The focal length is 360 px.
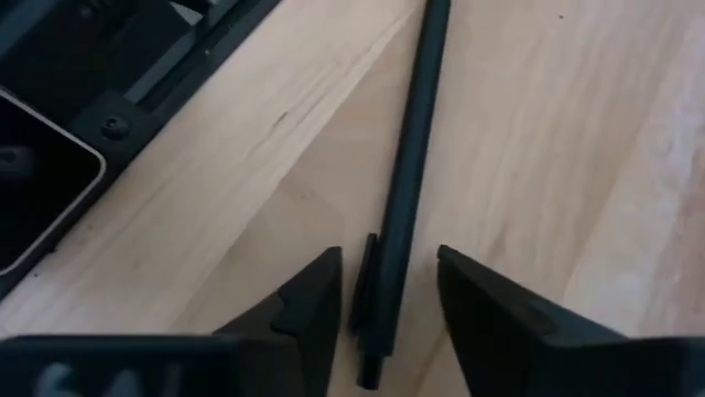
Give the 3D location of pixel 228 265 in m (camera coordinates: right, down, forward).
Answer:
(-0.025, 0.013, 0.071)

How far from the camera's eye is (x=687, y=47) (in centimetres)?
9.2

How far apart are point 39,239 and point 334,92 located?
66mm

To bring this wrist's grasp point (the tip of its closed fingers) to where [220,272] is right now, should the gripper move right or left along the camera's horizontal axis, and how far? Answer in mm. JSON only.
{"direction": "left", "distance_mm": 37}

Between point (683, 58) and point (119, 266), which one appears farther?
point (683, 58)

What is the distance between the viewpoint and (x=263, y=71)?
0.08 meters

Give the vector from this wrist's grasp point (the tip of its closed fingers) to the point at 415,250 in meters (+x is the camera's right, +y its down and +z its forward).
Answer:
(0.002, -0.008, -0.035)

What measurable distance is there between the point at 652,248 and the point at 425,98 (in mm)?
61

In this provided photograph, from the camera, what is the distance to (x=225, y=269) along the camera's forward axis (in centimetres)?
7.1

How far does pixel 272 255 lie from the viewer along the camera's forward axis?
0.238 ft

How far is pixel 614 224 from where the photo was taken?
0.262ft

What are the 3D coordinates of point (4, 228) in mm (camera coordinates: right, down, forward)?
(-67, 5, 68)

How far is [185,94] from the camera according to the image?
0.263 feet

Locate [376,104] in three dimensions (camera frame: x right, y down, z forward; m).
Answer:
(0.005, -0.022, 0.081)

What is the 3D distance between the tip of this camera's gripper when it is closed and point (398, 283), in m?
0.04

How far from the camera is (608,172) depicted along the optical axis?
82mm

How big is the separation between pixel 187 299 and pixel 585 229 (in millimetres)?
85

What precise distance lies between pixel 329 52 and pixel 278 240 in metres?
0.04

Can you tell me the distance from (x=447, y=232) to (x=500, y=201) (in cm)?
1.4

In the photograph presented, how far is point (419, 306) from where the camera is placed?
73mm

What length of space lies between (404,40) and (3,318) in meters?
0.10

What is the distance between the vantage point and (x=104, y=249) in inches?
2.76
